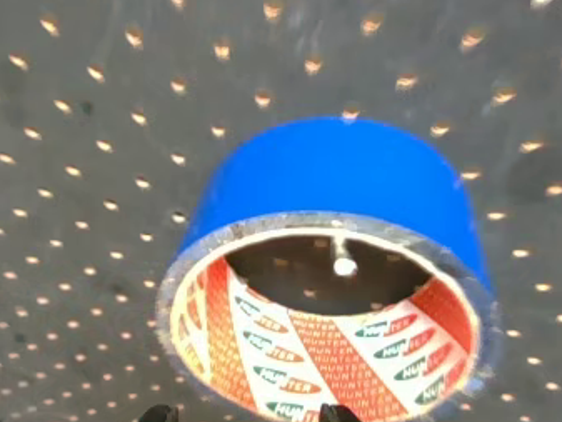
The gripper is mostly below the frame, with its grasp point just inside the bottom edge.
the peg at column 342, row 266 sideways distance from gripper	3.0 centimetres to the right
